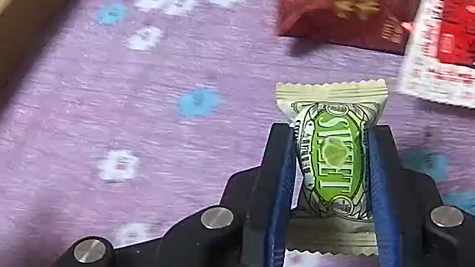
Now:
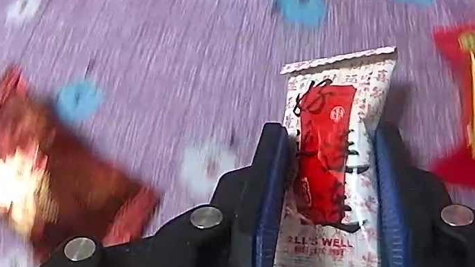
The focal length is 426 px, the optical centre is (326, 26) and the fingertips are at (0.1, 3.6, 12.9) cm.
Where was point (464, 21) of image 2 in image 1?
out of view
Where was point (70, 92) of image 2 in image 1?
[191, 98]
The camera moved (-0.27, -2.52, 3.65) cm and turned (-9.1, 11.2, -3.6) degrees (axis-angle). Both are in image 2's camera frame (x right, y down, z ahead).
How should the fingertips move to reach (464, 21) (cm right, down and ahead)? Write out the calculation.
Same point in image 1: out of view, so can't triangulate
Depth ≈ 15.8 cm
Right of the camera ≈ 5.3 cm
Down from the camera ≈ -0.2 cm
From the fingertips = (right, down, depth) - fingertips = (5.3, -0.2, 15.8) - (0.1, 3.6, 12.9) = (5.2, -3.8, 2.9) cm
Between the fingers? no
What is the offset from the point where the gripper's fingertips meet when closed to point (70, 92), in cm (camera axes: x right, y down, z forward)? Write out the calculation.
Same point in image 1: (191, 98)
Lens distortion: too large to triangulate
Depth ≈ 13.5 cm
Right of the camera ≈ -9.4 cm
Down from the camera ≈ 2.4 cm
From the fingertips = (right, down, depth) - fingertips = (-9.4, 2.4, 13.5) - (0.1, 3.6, 12.9) = (-9.5, -1.2, 0.6) cm
Between the fingers? no
